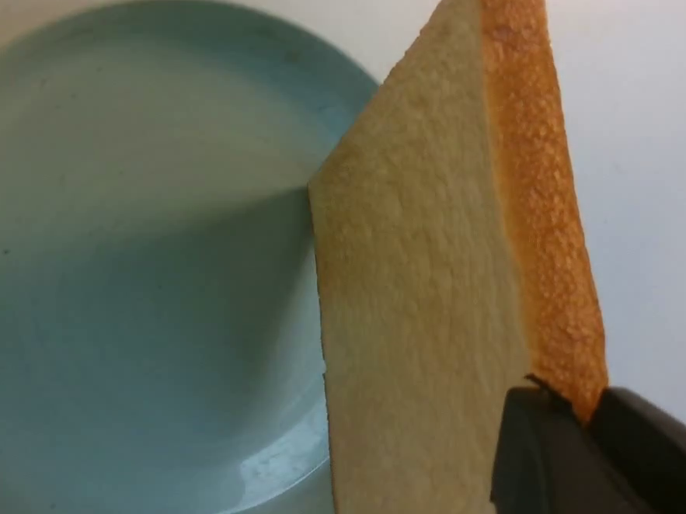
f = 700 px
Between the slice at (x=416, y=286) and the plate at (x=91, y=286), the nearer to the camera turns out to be the slice.
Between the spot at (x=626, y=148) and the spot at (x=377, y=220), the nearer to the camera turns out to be the spot at (x=377, y=220).
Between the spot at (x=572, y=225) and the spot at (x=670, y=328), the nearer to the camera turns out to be the spot at (x=572, y=225).
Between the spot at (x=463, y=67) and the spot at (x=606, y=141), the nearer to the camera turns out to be the spot at (x=463, y=67).
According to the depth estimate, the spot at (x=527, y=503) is 3.8 inches from the camera.
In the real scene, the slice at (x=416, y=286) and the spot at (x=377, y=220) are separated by 1.2 inches, point to point.
